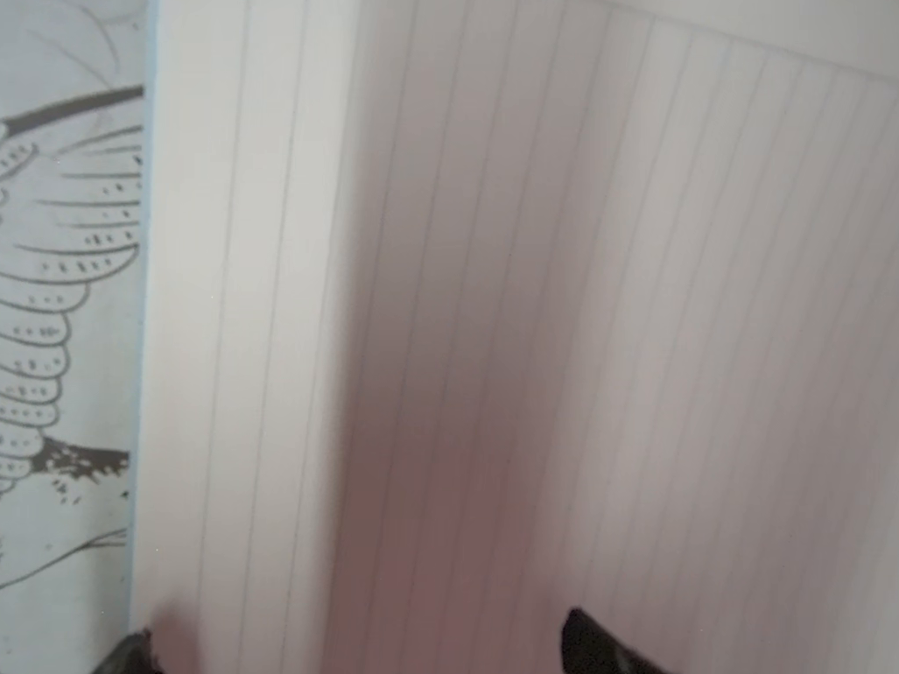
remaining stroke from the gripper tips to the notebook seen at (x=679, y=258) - 5.1 centimetres
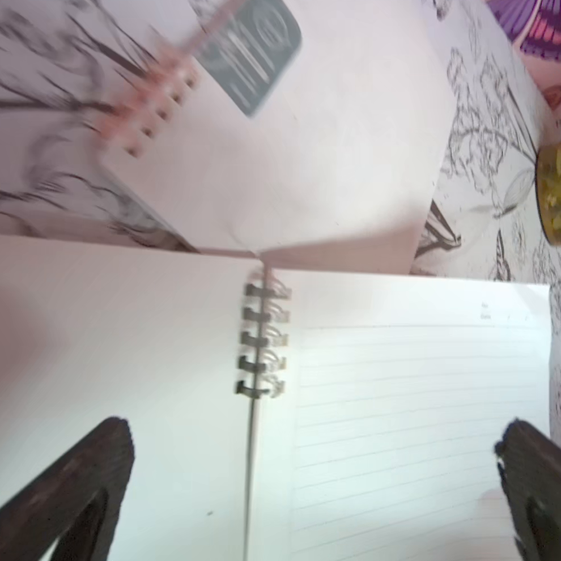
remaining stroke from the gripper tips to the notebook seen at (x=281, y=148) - 11.9 centimetres
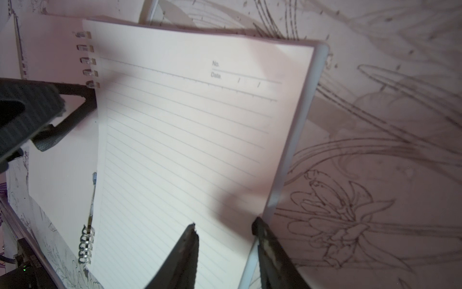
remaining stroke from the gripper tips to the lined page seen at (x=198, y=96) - 4.1 centimetres
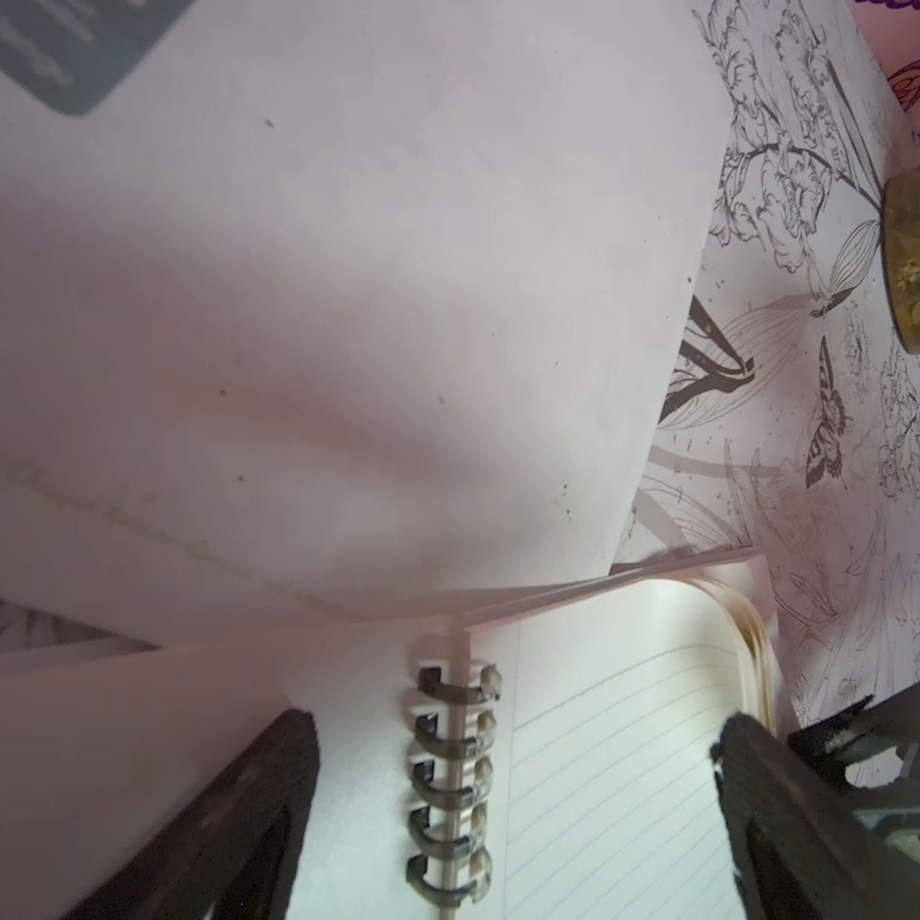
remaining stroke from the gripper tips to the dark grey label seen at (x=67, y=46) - 3.0 centimetres
